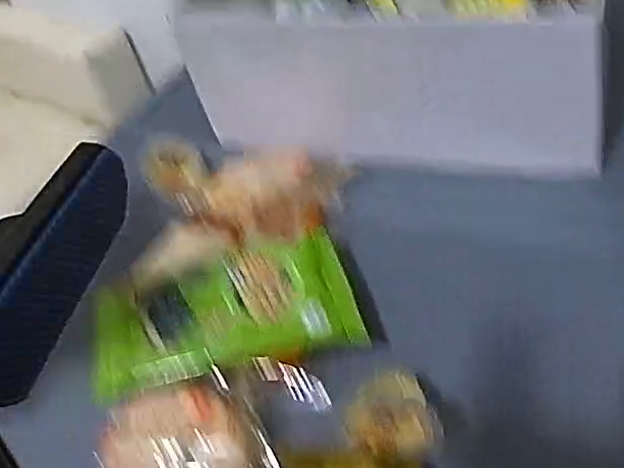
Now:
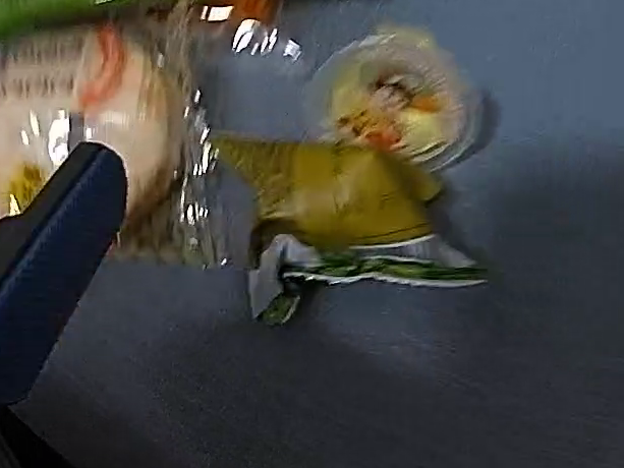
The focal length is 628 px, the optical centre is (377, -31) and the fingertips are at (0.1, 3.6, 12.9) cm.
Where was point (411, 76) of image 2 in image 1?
[401, 407]
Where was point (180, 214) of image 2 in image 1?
out of view
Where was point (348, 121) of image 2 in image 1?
[362, 441]
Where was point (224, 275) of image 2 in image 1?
out of view
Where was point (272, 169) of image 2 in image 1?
out of view
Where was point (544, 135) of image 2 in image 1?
[498, 427]
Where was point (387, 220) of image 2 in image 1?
out of view
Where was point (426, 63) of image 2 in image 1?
[410, 396]
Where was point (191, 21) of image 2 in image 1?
[250, 375]
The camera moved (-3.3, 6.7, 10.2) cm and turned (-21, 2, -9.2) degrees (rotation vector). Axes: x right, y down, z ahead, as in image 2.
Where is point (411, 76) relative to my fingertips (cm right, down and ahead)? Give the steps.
In image 1: (401, 407)
Lens distortion: too large to triangulate
Depth by eye ≈ 17.5 cm
Right of the camera = (x - centre x) × depth / focal length = (411 - 377) × 17.5 / 628 = 0.9 cm
Down from the camera = (y - centre y) × depth / focal length = (76 - (-31)) × 17.5 / 628 = 3.0 cm
Offset = (right, down, depth) - fingertips = (0.9, 3.0, 17.5) - (0.1, 3.6, 12.9) = (0.8, -0.6, 4.6) cm
Between the fingers? no
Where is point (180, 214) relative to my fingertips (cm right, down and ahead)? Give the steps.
In image 1: out of view, so can't triangulate
Depth by eye ≈ 16.5 cm
Right of the camera ≈ -5.7 cm
Down from the camera ≈ 7.1 cm
Offset = (right, down, depth) - fingertips = (-5.7, 7.1, 16.5) - (0.1, 3.6, 12.9) = (-5.8, 3.5, 3.6) cm
Between the fingers? no
